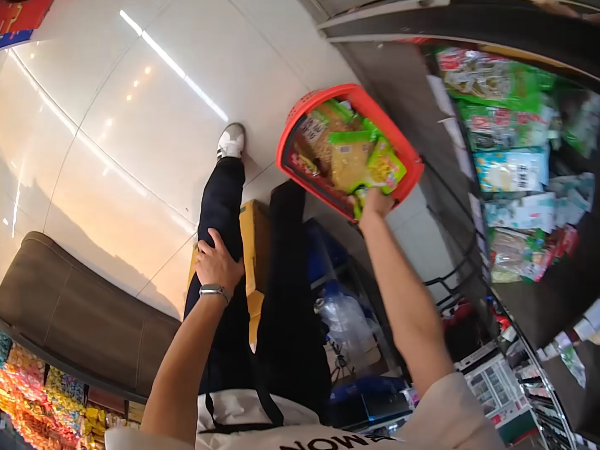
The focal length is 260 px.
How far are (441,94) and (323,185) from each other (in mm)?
495

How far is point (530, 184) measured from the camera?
0.438 meters

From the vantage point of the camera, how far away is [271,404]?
36.5cm

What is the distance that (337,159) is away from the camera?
79.9 cm

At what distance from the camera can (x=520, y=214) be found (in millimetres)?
542

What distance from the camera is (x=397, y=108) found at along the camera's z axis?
0.771m

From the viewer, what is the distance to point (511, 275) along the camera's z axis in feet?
2.592

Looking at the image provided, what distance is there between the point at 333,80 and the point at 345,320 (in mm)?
902

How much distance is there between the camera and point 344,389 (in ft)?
2.226

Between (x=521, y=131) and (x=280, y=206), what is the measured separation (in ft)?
2.854

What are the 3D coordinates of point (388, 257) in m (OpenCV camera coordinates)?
(0.159, 0.060, 0.441)

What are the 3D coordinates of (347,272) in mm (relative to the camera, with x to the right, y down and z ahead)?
(263, 268, 1401)

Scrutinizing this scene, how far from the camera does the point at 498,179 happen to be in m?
0.480

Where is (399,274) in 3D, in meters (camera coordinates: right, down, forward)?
(0.166, 0.085, 0.407)

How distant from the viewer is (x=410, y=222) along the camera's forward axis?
1.420 meters

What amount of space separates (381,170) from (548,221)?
56.8cm

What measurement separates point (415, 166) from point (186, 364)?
825 millimetres
